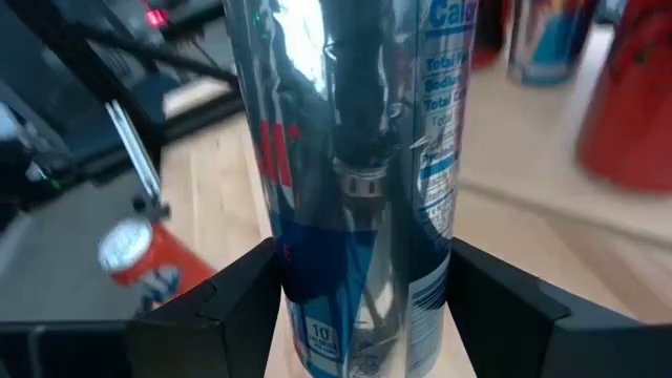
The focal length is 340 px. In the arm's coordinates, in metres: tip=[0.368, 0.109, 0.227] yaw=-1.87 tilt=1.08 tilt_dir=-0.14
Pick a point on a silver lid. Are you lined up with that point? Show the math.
Silver lid: at (124, 243)
Going straight down, the gripper lands at: (368, 249)
Gap right in the picture ≈ -0.253 m
Gap up in the picture ≈ 0.114 m
Picture right, in the arm's axes = (cos(yaw), sin(yaw)) = (cos(-1.87), sin(-1.87)) = (-0.295, -0.956)
Picture up, in the arm's axes = (-sin(yaw), cos(yaw)) = (0.956, -0.295)
Move = gap right · picture right + gap up · picture up = -0.253 · (-0.295, -0.956) + 0.114 · (0.956, -0.295) = (0.184, 0.208) m
New position = tip + move = (0.368, 0.109) + (0.184, 0.208) = (0.552, 0.317) m
Distance to move = √(0.184² + 0.208²) = 0.278 m
Lined up (within 0.02 m)? 0.278 ≥ 0.02, so no
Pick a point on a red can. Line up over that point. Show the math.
Red can: at (145, 258)
Going straight down, the gripper lands at: (368, 249)
Gap right in the picture ≈ -0.228 m
Gap up in the picture ≈ 0.097 m (as if seen from straight overhead; perspective puts the point's pixel below the landing spot)
Picture right, in the arm's axes = (cos(yaw), sin(yaw)) = (cos(-1.87), sin(-1.87)) = (-0.295, -0.956)
Picture up, in the arm's axes = (-sin(yaw), cos(yaw)) = (0.956, -0.295)
Move = gap right · picture right + gap up · picture up = -0.228 · (-0.295, -0.956) + 0.097 · (0.956, -0.295) = (0.160, 0.189) m
New position = tip + move = (0.368, 0.109) + (0.160, 0.189) = (0.528, 0.298) m
Distance to move = √(0.160² + 0.189²) = 0.248 m
Lined up already (within 0.02 m)? 0.248 ≥ 0.02, so no
